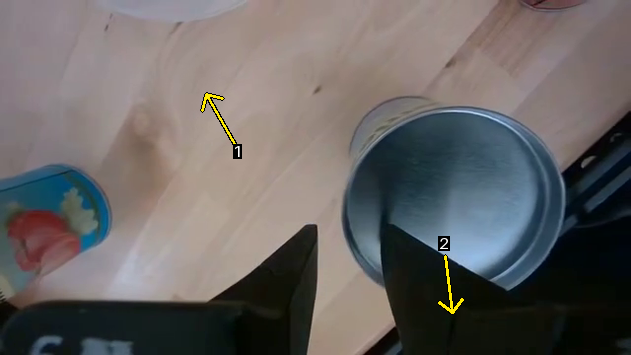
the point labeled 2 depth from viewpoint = 6 centimetres.
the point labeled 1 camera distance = 20 centimetres.
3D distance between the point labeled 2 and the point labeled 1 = 19 centimetres.
